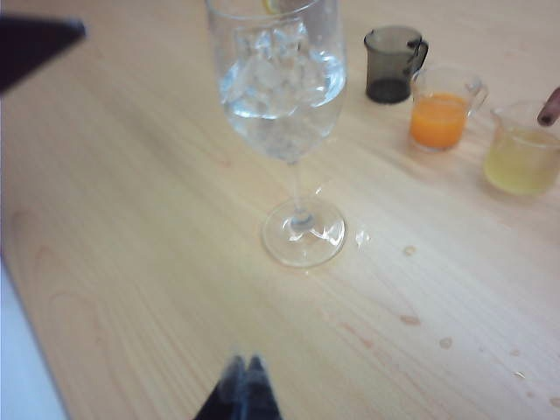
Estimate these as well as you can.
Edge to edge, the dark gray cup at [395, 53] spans 2.4 in.
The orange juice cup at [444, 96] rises 2.0 in from the table.
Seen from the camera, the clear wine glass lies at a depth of 8.1 in.
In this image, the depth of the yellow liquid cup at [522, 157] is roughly 12.8 in.
